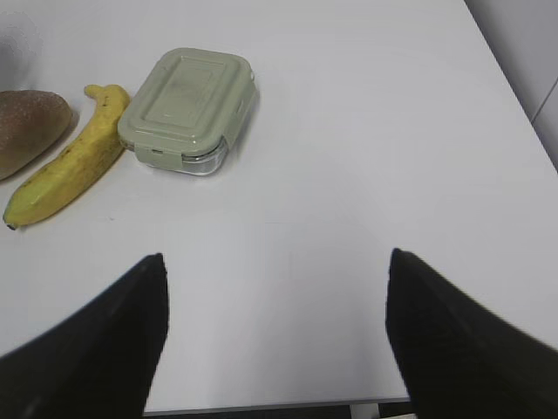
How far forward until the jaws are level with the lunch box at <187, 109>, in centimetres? 30 centimetres
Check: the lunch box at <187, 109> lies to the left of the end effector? yes
